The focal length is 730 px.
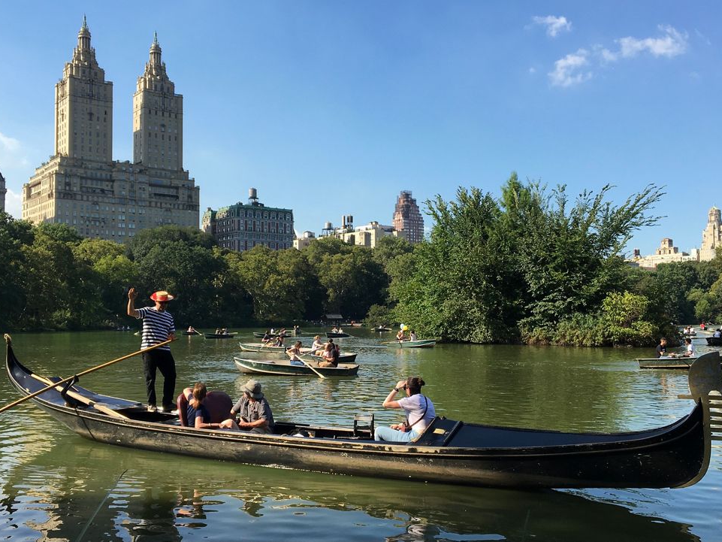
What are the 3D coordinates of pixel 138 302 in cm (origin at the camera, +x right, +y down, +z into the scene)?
(-2214, 315, 7282)

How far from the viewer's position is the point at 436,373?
22.5 m

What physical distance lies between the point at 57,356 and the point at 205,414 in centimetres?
2158

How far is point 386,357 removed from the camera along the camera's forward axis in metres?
30.2

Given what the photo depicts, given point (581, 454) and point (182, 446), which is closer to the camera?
point (581, 454)

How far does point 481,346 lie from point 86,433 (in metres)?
27.6

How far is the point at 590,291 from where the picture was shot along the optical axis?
122 feet

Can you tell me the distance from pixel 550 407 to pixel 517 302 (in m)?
24.8

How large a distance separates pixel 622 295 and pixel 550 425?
26062 mm

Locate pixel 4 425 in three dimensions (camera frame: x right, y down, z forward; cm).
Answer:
(-605, 263, 1244)

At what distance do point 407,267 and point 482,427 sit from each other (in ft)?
220

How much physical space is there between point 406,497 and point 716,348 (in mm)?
31106

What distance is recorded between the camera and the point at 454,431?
27.6ft

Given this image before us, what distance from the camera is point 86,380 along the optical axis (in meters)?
20.1

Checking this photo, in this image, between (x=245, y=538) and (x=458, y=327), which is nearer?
(x=245, y=538)

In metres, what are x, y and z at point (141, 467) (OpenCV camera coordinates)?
(-2.87, 2.57, 9.58)

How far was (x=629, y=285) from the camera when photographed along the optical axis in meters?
38.5

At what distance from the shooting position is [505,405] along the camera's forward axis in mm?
15179

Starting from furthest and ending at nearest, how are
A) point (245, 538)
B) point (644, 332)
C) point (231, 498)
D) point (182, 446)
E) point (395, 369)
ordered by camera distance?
1. point (644, 332)
2. point (395, 369)
3. point (182, 446)
4. point (231, 498)
5. point (245, 538)

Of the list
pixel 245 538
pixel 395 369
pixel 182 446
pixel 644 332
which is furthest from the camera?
pixel 644 332

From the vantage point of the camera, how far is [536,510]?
7.67m

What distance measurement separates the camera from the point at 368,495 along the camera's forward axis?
823cm
